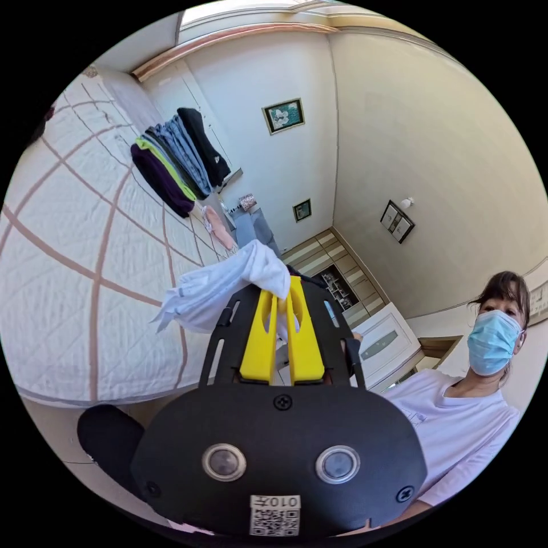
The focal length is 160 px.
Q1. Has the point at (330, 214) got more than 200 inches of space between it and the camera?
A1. no

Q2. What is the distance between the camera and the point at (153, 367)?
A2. approximately 7.9 inches

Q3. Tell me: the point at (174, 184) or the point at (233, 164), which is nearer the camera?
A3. the point at (174, 184)

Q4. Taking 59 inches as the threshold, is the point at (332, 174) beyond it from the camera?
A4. yes

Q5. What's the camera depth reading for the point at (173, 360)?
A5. approximately 9.7 inches

